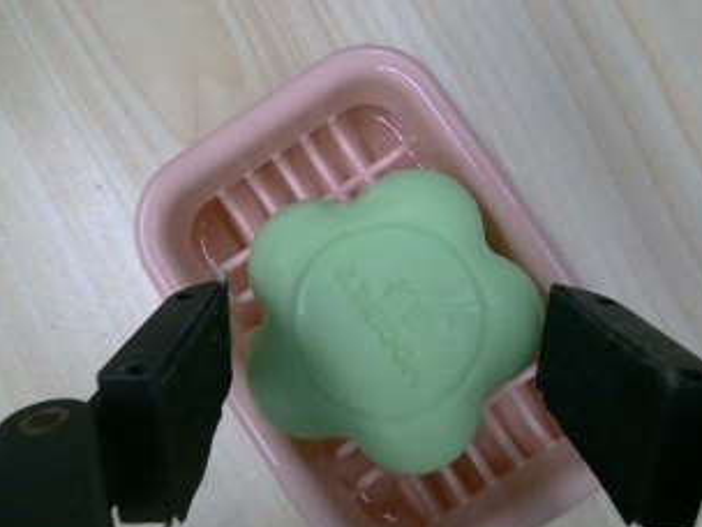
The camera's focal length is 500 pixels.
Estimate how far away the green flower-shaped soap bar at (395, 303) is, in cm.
10.3
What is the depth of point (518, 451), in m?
0.13
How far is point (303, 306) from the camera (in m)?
0.10
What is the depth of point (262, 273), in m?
0.10
